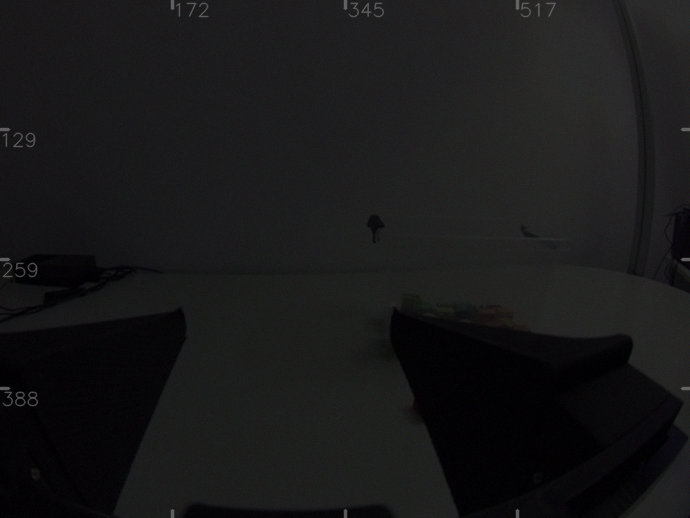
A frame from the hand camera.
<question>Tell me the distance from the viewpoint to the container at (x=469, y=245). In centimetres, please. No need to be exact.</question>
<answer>about 37 centimeters</answer>
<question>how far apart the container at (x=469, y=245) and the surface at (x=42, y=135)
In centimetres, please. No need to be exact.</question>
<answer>about 106 centimeters</answer>
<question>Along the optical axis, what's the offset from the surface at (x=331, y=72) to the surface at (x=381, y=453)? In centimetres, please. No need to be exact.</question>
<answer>about -42 centimeters</answer>
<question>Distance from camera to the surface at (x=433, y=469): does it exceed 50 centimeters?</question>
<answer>no</answer>
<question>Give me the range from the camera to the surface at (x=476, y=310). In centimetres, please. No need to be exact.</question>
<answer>about 42 centimeters</answer>
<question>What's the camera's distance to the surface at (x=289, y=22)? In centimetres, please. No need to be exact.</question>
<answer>about 63 centimeters</answer>
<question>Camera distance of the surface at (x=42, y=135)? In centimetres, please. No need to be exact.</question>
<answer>about 57 centimeters</answer>
